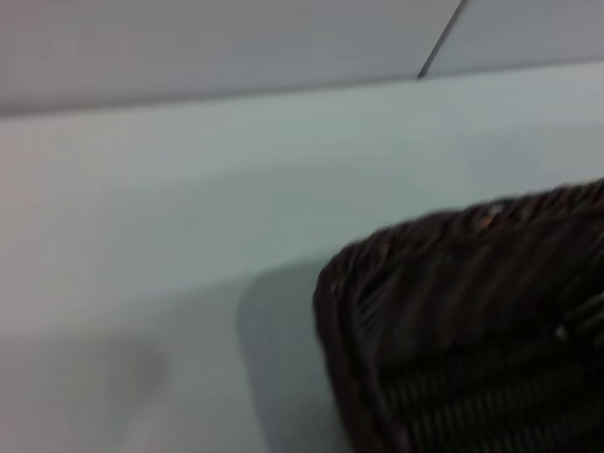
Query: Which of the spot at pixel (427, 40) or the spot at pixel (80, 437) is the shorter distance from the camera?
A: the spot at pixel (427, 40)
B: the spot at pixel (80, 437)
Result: B
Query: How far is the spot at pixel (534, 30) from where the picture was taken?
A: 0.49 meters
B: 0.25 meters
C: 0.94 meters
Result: A
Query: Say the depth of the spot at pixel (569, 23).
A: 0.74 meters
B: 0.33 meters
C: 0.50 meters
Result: C
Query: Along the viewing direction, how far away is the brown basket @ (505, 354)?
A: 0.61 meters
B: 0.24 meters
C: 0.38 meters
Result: C
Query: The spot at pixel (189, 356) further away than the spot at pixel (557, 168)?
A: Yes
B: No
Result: B
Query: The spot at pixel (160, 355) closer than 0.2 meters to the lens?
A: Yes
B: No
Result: B
